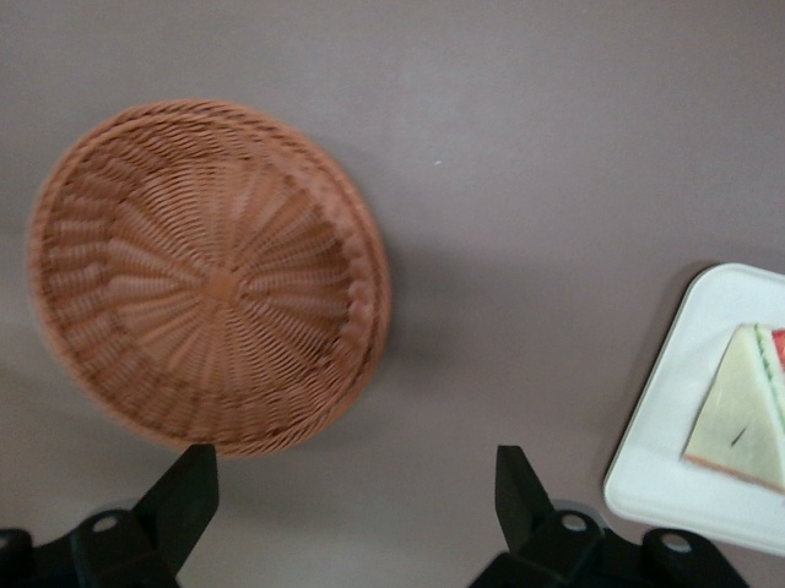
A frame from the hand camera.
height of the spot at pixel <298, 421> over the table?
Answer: It's 4.7 cm up.
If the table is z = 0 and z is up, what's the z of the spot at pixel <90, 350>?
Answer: It's 3.8 cm up.
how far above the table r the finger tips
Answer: The drop is 27.3 cm.
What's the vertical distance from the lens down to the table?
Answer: It's 41.7 cm up.
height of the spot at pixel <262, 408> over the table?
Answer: Its height is 2.4 cm.
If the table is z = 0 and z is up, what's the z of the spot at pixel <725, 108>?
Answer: Its height is 0.0 cm.
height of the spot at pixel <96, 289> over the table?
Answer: It's 2.0 cm up.
